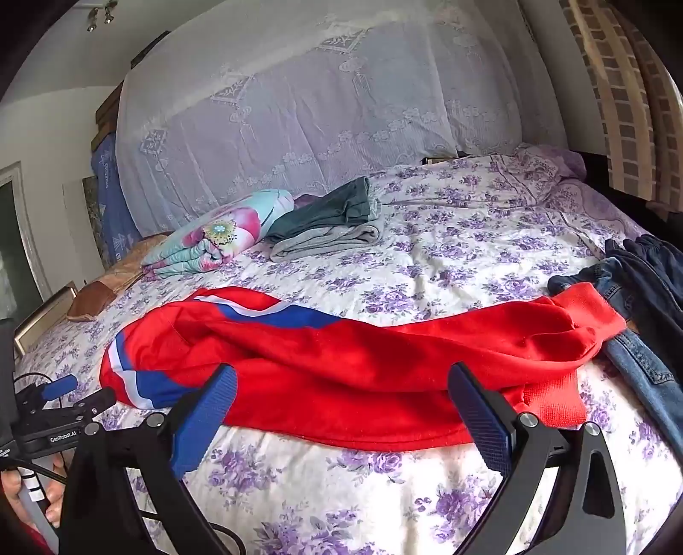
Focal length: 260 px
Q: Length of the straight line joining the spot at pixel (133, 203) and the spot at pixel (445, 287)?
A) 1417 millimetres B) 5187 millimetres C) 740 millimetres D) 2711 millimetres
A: A
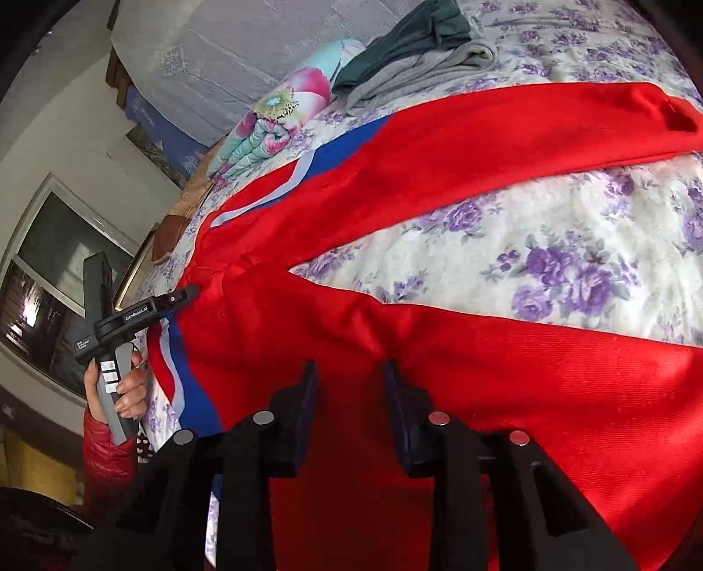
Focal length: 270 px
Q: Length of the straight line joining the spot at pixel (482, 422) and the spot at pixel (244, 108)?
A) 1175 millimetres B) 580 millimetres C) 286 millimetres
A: A
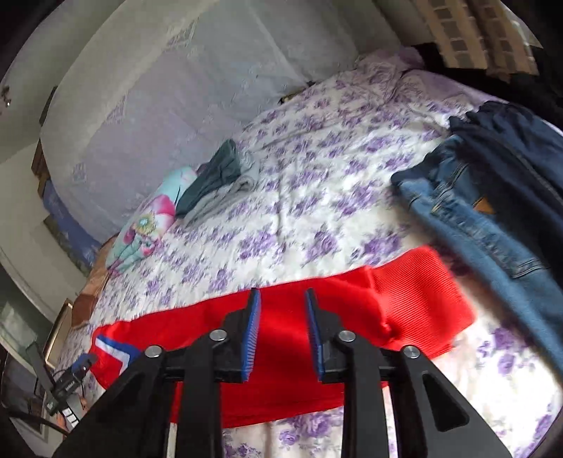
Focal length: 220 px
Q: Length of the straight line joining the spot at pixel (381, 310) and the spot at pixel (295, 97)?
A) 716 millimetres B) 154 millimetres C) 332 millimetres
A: A
